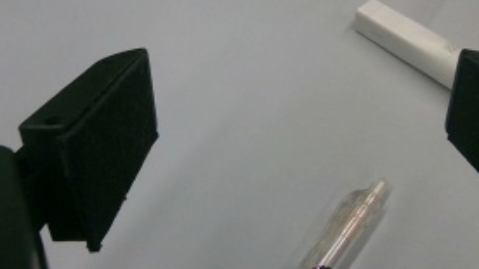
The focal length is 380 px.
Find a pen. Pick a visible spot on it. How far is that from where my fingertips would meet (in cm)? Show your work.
Where the fingertips would meet: at (291, 70), depth ≈ 10.8 cm
Pen: at (356, 216), depth ≈ 19.3 cm
Forward = object depth - fingertip depth = 19.3 - 10.8 = 8.5 cm
Right of the fingertips ≈ 3.7 cm
Down from the fingertips ≈ 7.1 cm
Distance = √(forward² + right² + down²) = √(8.5² + 3.7² + 7.1²) = 11.7 cm
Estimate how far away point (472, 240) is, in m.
0.185
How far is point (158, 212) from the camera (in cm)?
20.9
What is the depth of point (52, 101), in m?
0.077
